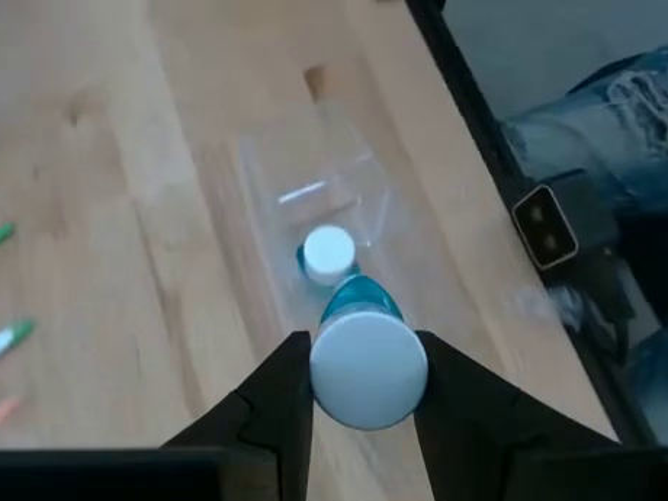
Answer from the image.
Grasp planning: width of the white cap located at (369, 363)? A rough figure will do. 2 cm
